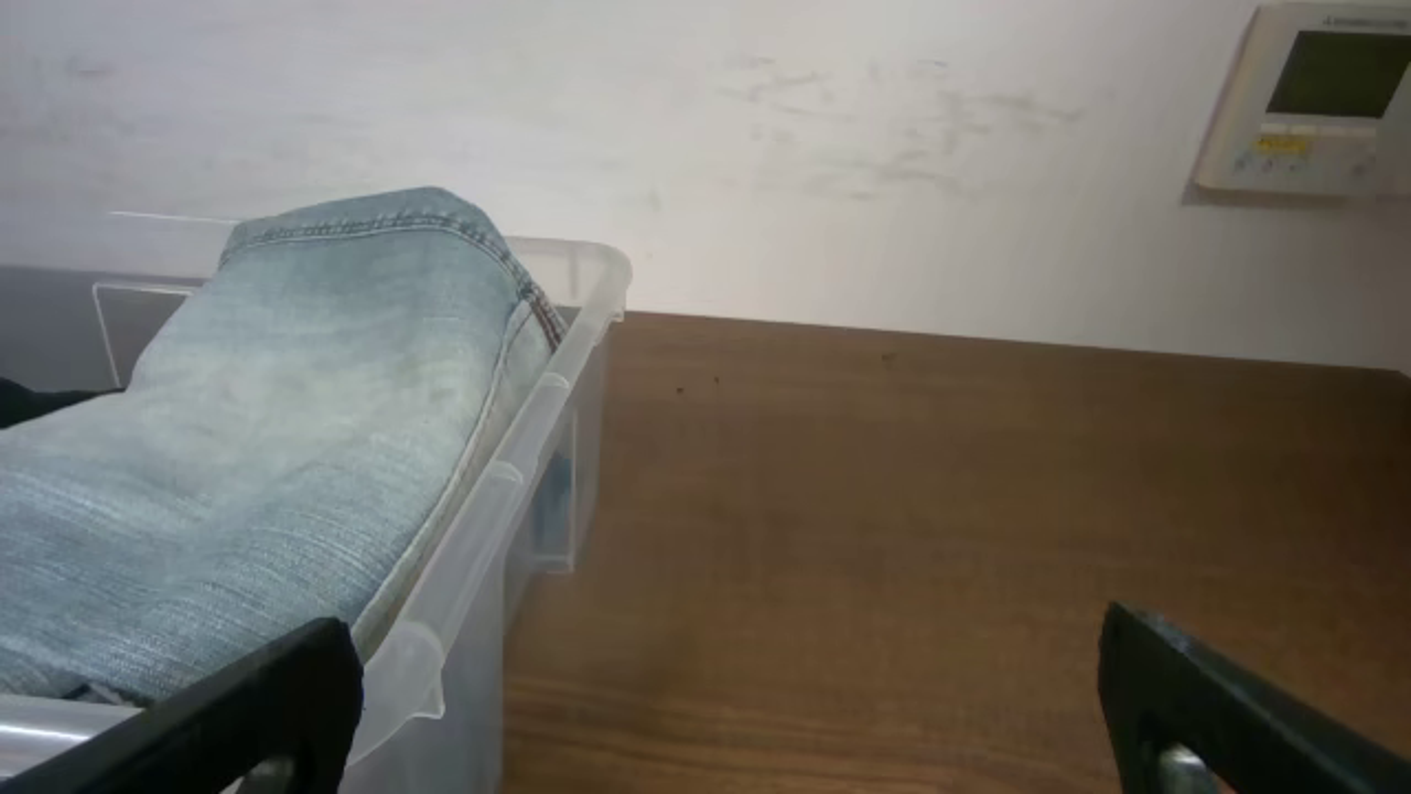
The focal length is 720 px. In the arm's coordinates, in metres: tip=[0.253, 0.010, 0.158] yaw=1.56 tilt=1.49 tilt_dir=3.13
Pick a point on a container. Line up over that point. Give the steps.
Container: pixel (111, 274)
Spot straight below the gripper: below the image
Error right in the image ≈ -0.310 m
Error up in the image ≈ 0.289 m
Image right, in the arm's axes = (cos(yaw), sin(yaw)) = (cos(1.56), sin(1.56)) = (0.011, 1.000)
Image up, in the arm's axes = (-sin(yaw), cos(yaw)) = (-1.000, 0.011)
Move = error right · image right + error up · image up = -0.310 · (0.011, 1.000) + 0.289 · (-1.000, 0.011) = (-0.292, -0.307) m
New position = tip + move = (0.253, 0.010) + (-0.292, -0.307) = (-0.039, -0.297) m
Distance to move = √((-0.292)² + (-0.307)²) = 0.424 m
Lined up before moving (within 0.02 m)? 0.424 ≥ 0.02, so no
